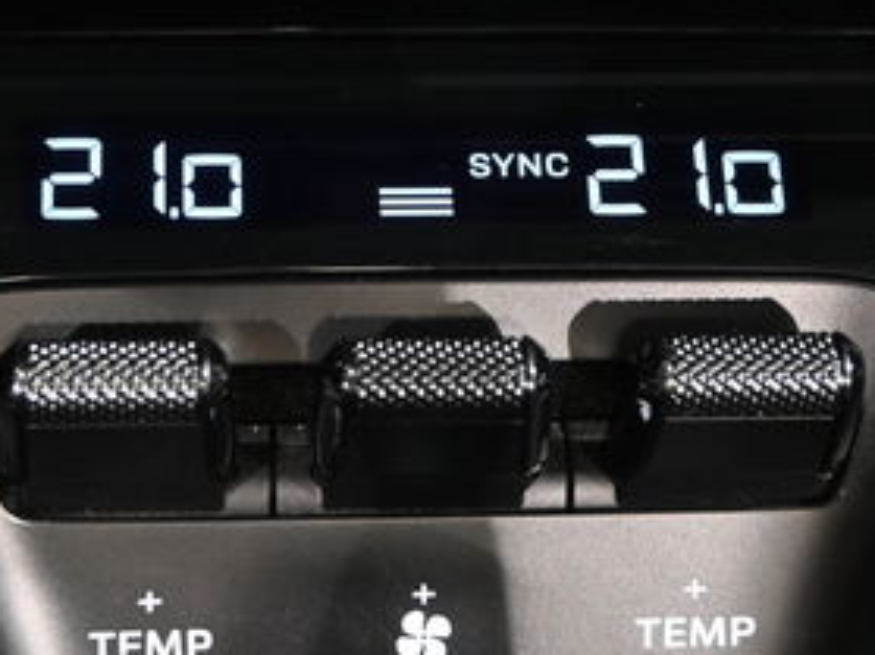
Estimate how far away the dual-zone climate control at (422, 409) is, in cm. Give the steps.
Opposite edges: (0, 420), (858, 420)
Actual size ≈ 12.6 cm
Size in the image = 858 - 0 = 858 px
Focal length ≈ 2210 px
Distance from the camera = focal length · actual size / size in the image = 2210 · 12.6 / 858 = 32.5 cm
